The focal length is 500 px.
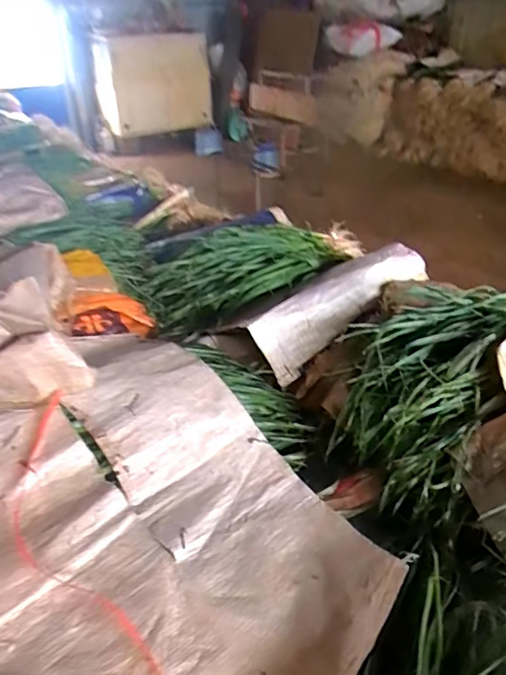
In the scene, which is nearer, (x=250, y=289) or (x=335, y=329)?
(x=335, y=329)

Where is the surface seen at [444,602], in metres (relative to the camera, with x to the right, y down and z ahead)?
(0.255, 0.352, 0.661)

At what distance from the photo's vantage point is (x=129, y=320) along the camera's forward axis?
1196mm

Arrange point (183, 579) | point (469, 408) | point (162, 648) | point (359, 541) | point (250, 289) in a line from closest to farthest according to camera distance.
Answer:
point (162, 648), point (183, 579), point (359, 541), point (469, 408), point (250, 289)

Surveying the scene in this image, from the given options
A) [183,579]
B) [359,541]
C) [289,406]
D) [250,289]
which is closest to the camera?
[183,579]

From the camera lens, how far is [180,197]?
165.8 cm

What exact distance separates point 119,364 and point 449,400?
58.8cm

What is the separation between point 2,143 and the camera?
2520 mm

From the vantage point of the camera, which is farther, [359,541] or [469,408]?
[469,408]

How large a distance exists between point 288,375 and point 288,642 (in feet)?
1.79

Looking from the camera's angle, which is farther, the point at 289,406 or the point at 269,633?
the point at 289,406

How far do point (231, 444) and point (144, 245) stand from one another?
681 mm

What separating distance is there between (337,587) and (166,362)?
18.96 inches

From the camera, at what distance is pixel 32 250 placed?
106.5 cm

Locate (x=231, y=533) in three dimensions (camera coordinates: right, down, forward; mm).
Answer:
(-33, 295, 752)

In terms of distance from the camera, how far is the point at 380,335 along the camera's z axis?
0.94 meters

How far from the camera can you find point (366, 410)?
91.1 centimetres

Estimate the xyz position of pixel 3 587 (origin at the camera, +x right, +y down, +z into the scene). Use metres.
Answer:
(-0.339, 0.339, 0.677)

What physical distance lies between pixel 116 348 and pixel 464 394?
2.294 feet

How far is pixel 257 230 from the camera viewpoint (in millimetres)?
1297

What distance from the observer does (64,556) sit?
70.3 cm

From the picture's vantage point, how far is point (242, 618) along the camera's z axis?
644mm

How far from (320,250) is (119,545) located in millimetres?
913
